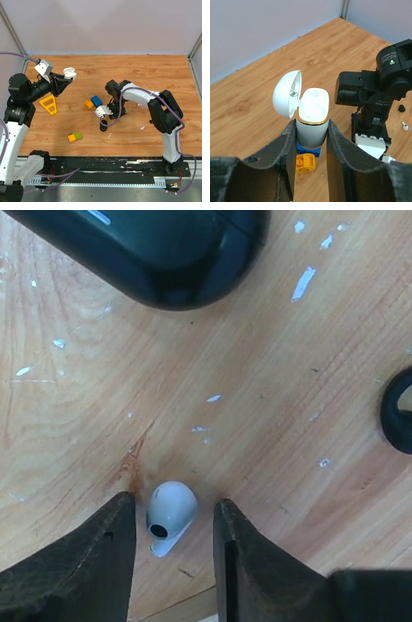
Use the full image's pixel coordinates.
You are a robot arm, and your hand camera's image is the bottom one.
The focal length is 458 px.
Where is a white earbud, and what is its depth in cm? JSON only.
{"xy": [172, 513], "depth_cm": 14.3}
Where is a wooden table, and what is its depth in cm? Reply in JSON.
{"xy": [11, 410], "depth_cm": 13.5}
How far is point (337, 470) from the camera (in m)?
0.142
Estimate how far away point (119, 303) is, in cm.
11.8
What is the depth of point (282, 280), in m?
0.114
